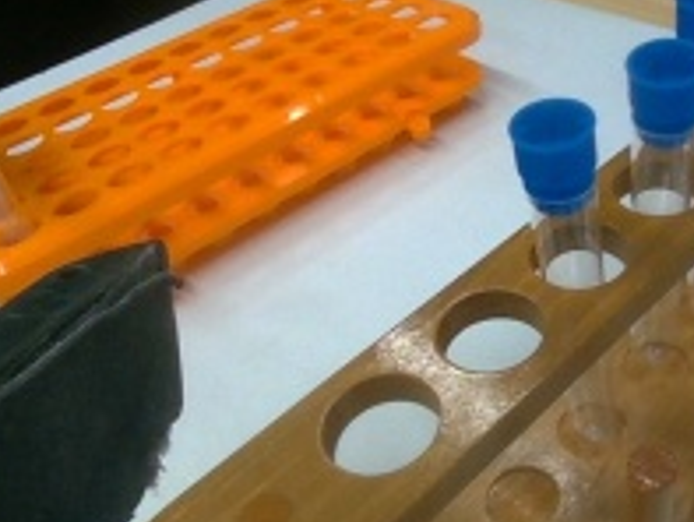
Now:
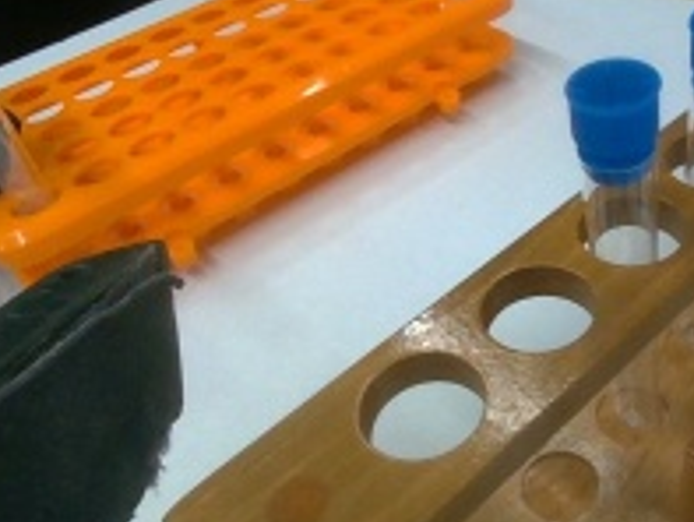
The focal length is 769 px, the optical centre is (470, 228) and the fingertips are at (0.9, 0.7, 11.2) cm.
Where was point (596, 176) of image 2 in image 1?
[541, 208]
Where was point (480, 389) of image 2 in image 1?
[436, 407]
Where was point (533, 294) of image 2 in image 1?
[489, 316]
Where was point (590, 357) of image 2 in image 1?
[538, 376]
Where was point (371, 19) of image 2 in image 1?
[344, 50]
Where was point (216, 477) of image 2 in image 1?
[188, 495]
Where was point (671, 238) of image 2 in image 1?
[617, 261]
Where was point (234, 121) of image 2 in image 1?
[211, 151]
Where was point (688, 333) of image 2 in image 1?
[646, 350]
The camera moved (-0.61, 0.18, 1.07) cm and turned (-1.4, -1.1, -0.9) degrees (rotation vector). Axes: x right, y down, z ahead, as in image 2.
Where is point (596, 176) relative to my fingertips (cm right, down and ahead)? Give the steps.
In image 1: (541, 208)
Lens distortion: small
Corrected for the turn = (541, 208) rotated by (1.4, 1.1, 0.9) degrees = (556, 190)
Shift in x = 556 - 596 = -40 px
Pixels from centre = 556 - 470 = 86 px
Depth = (focal length × move right - pixels from centre × move ahead) / shift = (769 × (-0.61) - 86 × 1.07) / (-40) = (-469.09 - 92.02) / (-40) = -561.11 / (-40) = 14.0 cm
Right of the camera = (x - centre x) × depth / focal length = (596 - 470) × 14.0 / 769 = 2.3 cm
Down from the camera = (y - centre y) × depth / focal length = (176 - 228) × 14.0 / 769 = -0.9 cm
From the fingertips = (right, down, depth) - fingertips = (2.3, -0.9, 14.0) - (0.9, 0.7, 11.2) = (1.4, -1.6, 2.8) cm
Between the fingers? no
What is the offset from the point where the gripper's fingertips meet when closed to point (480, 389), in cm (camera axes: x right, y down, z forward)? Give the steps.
In image 1: (436, 407)
Lens distortion: small
Corrected for the turn = (436, 407) rotated by (1.4, 1.1, 0.9) degrees = (448, 387)
Shift in x = 448 - 480 = -32 px
Pixels from centre = 448 - 470 = -22 px
Depth = (focal length × move right - pixels from centre × move ahead) / shift = (769 × (-0.61) - (-22) × 1.07) / (-32) = (-469.09 - (-23.54)) / (-32) = -445.55 / (-32) = 13.9 cm
Right of the camera = (x - centre x) × depth / focal length = (480 - 470) × 13.9 / 769 = 0.2 cm
Down from the camera = (y - centre y) × depth / focal length = (389 - 228) × 13.9 / 769 = 2.9 cm
From the fingertips = (right, down, depth) - fingertips = (0.2, 2.9, 13.9) - (0.9, 0.7, 11.2) = (-0.7, 2.2, 2.7) cm
Between the fingers? no
